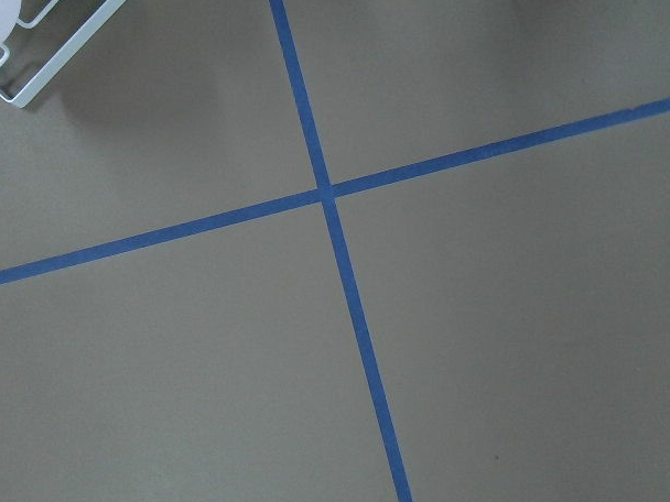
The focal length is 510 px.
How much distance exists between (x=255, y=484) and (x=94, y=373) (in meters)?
0.142

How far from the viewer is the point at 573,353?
1.211ft

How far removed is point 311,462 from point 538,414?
0.167m

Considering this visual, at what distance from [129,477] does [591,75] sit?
444 mm

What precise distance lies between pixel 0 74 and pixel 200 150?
0.512 feet

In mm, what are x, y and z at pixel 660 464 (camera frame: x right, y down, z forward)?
(235, 154, 367)

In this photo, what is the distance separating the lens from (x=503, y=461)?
0.368 meters

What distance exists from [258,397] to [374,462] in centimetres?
9.6

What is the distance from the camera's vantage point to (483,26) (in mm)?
374

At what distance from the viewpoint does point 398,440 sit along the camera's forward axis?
1.209 feet

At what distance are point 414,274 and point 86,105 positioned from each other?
0.270 metres

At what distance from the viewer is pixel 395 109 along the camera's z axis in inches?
14.71

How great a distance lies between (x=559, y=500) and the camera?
0.367m

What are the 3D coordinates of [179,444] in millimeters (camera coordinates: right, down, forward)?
(-113, 140, 369)

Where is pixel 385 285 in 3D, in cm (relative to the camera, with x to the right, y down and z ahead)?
(3.6, 2.5, 37.1)

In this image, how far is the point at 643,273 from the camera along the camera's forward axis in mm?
370

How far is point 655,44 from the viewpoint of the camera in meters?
0.374

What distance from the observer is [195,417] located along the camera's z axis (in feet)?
1.213
